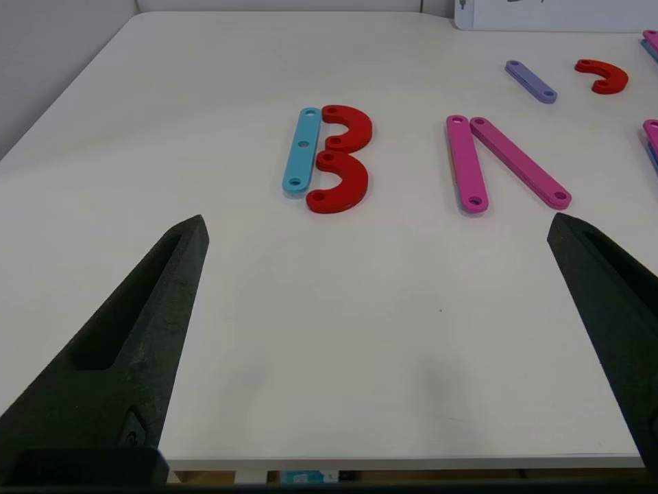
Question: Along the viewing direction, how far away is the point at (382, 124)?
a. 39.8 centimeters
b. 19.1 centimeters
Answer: a

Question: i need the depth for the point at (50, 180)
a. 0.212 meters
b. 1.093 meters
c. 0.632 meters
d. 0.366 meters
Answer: d

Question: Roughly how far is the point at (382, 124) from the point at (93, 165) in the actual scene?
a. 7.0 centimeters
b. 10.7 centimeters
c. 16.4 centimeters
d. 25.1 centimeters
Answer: d

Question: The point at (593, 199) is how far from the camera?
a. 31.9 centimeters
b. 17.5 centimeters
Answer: a

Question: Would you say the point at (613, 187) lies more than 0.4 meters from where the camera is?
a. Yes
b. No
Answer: b

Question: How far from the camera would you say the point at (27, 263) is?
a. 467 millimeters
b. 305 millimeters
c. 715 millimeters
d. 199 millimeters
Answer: b

